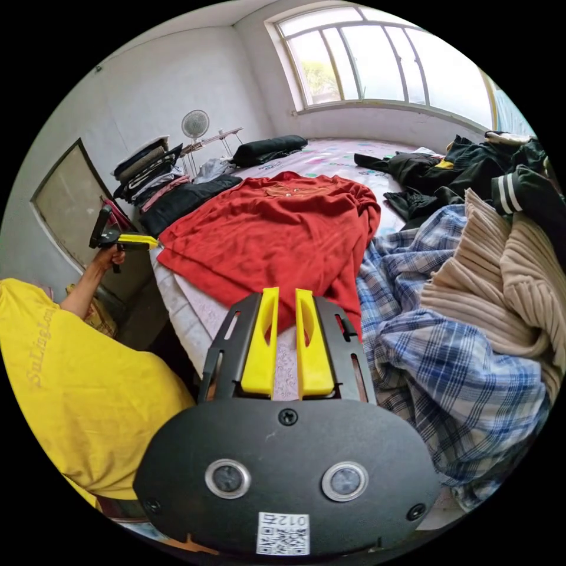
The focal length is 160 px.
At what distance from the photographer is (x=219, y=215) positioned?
0.573 metres

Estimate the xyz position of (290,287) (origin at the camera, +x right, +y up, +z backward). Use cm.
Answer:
(1.4, 0.2, -29.3)

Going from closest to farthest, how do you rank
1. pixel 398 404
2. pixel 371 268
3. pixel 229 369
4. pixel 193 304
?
1. pixel 229 369
2. pixel 398 404
3. pixel 371 268
4. pixel 193 304

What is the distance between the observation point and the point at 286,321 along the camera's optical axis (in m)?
0.262

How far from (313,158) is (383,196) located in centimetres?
79.1

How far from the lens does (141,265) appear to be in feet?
6.527

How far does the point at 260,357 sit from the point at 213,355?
0.073ft

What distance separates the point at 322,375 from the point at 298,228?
40.2 cm

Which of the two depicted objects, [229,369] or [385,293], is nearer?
[229,369]

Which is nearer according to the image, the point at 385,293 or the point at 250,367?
the point at 250,367

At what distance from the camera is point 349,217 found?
1.223 feet

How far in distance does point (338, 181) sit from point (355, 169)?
0.882 ft

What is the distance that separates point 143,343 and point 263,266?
1.878 m

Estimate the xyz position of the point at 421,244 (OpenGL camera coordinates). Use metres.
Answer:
(0.234, 0.073, -0.217)

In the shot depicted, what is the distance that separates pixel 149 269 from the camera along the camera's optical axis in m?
2.093

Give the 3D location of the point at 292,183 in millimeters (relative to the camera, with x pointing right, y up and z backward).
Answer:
(43, 465, -645)

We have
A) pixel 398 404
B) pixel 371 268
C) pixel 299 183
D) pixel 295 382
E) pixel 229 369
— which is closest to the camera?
pixel 229 369

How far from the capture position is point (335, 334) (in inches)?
3.16

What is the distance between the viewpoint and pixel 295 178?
0.675 meters

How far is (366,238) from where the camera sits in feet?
1.056

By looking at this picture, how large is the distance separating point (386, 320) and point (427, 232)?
0.174 meters

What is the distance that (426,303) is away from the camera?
14.7 cm
